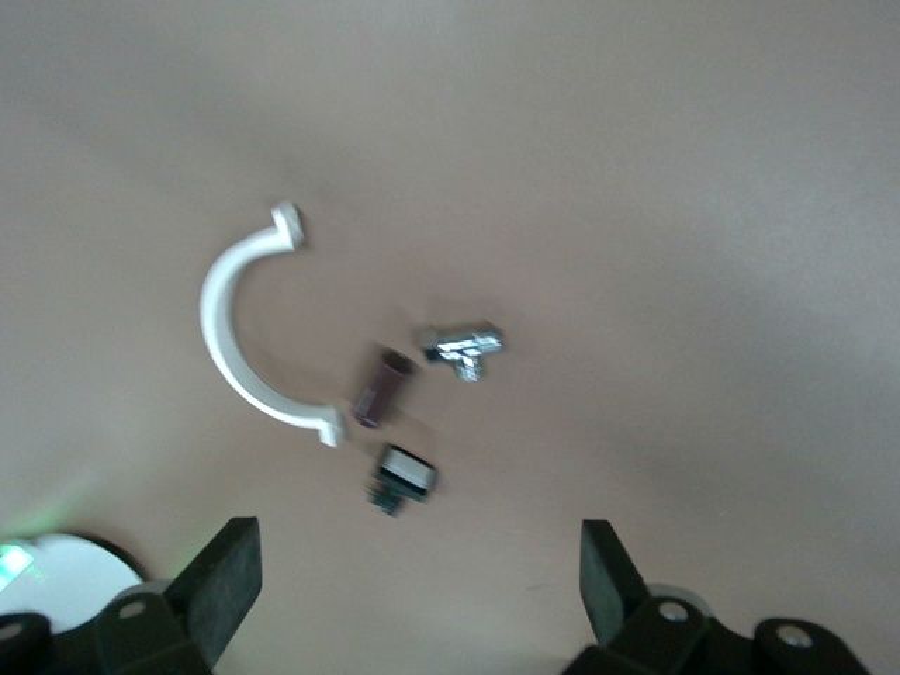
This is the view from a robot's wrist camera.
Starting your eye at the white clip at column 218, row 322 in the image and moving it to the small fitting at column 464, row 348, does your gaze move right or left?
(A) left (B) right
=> (B)
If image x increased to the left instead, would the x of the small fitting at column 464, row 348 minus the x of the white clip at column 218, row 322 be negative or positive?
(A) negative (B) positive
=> (A)
